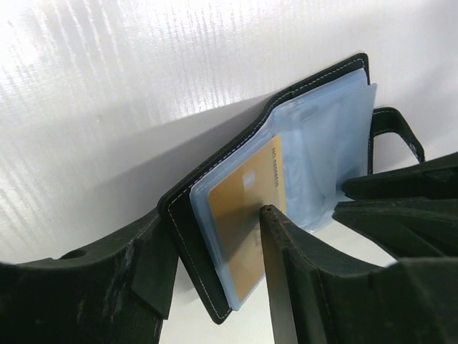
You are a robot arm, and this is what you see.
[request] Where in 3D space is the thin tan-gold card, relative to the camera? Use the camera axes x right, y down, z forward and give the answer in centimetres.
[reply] (1.2, 0.5, 14.1)
